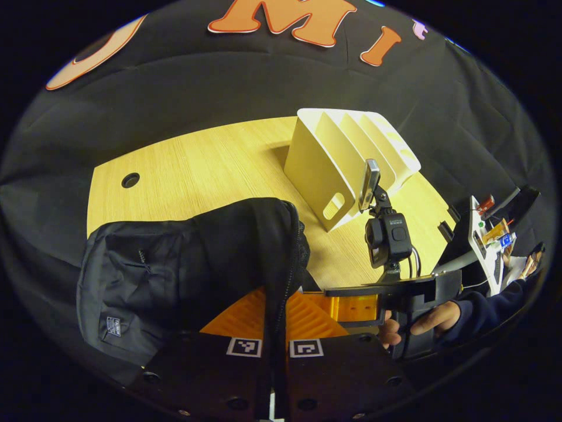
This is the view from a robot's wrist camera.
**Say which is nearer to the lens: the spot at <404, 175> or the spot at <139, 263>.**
the spot at <139, 263>

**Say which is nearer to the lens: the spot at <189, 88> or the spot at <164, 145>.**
the spot at <189, 88>

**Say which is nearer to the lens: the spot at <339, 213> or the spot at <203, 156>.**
the spot at <339, 213>

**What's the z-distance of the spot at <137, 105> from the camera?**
0.284 m

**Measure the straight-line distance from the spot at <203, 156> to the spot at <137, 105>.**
0.256 m

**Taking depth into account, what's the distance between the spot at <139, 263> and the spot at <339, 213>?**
0.380 m

